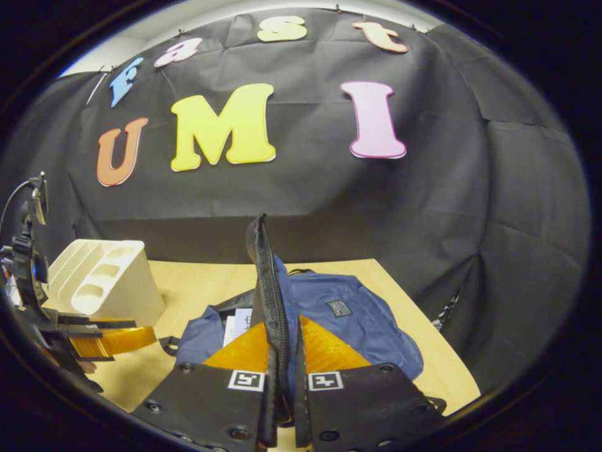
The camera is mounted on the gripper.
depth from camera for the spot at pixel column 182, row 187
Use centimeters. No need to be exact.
55 cm
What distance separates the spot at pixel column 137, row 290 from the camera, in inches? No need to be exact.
11 in
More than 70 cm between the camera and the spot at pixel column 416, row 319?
no
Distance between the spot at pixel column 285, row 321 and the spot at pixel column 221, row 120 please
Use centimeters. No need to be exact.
63 cm
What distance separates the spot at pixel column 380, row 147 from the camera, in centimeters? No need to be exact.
49 cm
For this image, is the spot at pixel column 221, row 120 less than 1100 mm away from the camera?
yes
